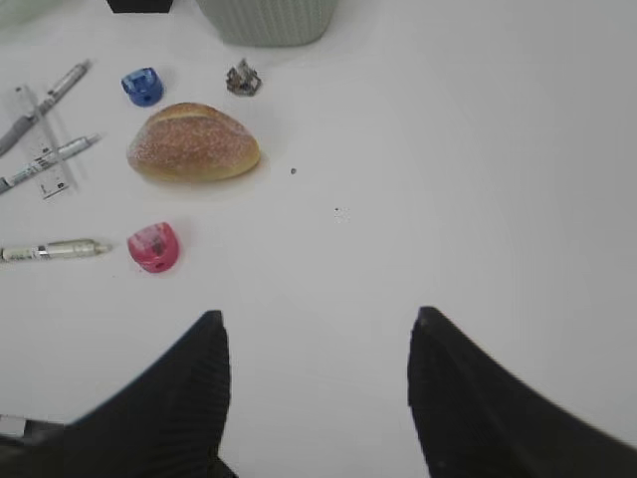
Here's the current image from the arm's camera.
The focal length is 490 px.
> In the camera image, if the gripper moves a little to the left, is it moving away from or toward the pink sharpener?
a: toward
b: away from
a
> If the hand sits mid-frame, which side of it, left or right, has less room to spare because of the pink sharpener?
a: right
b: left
b
